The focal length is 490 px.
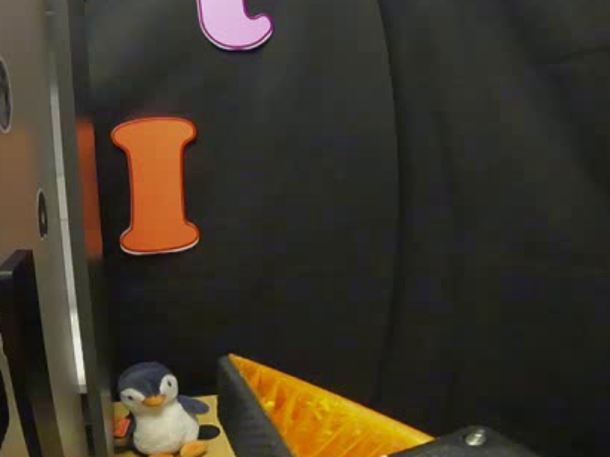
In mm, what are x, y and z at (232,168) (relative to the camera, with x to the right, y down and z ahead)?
(-145, -138, 963)

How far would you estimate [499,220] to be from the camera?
38.08 inches

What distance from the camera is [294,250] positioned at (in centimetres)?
103.3

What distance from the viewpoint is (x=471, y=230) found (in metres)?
1.022

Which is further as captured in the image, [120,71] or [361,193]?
[361,193]

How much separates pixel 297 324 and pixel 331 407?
3.133ft

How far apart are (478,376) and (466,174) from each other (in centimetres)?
50.6

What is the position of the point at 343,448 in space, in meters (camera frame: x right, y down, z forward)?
(0.015, 0.062, 0.112)

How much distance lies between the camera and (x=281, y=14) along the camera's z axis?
37.19 inches

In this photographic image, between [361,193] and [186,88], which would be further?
[361,193]

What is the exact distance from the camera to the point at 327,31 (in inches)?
38.53

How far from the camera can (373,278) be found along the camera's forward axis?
1099 mm

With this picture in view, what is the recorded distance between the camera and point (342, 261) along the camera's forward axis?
1.070 meters

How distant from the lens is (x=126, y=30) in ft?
2.772

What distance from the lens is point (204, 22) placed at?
0.896m

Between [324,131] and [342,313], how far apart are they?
456 millimetres

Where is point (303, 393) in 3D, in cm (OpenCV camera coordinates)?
(0.3, 5.6, 14.1)

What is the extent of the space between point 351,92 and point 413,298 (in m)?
0.550

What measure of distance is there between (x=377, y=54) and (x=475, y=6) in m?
0.264

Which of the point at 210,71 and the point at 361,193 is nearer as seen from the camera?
the point at 210,71

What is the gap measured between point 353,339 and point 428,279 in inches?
8.86
